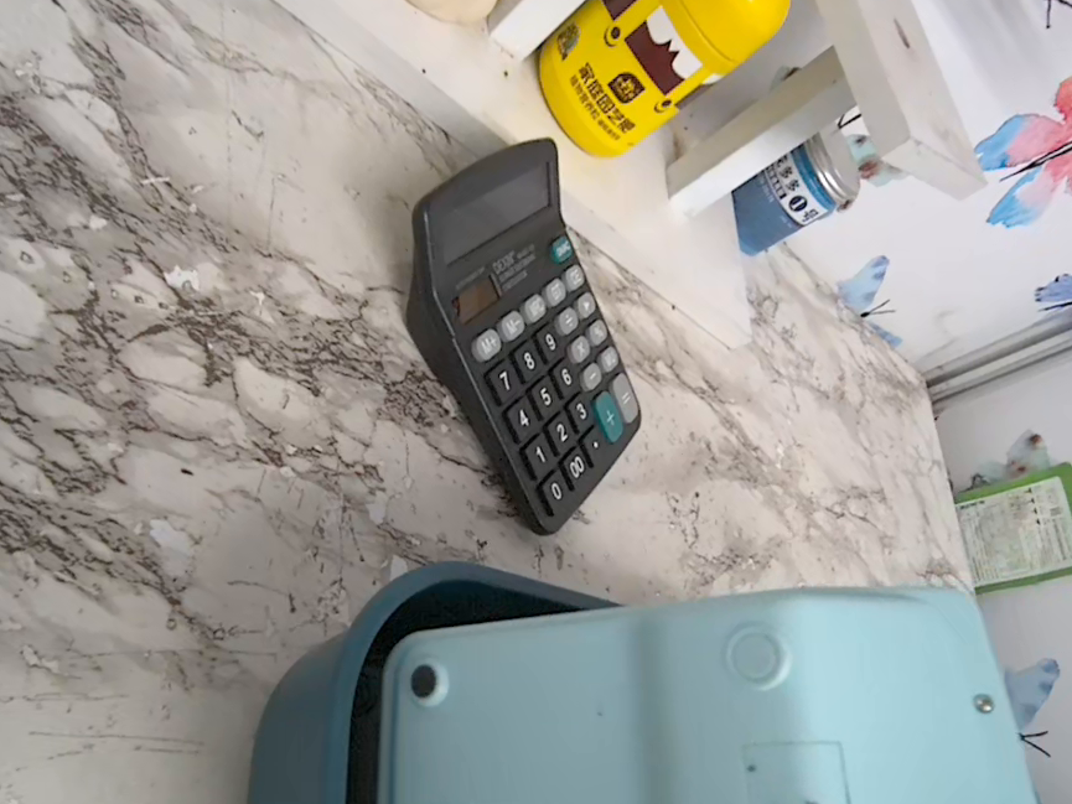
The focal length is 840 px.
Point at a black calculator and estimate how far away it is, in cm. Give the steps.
Location: (505, 316)
Edges: (460, 172), (573, 513)
Size in pixels = sqrt((573 - 460)^2 + (513 - 172)^2) = 359 px
True size ≈ 14.3 cm
Depth = focal length * true size / size in pixels = 840 * 14.3 / 359 = 33.5 cm
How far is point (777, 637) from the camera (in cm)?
15.6
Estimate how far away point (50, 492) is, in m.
0.234
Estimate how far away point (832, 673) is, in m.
0.154
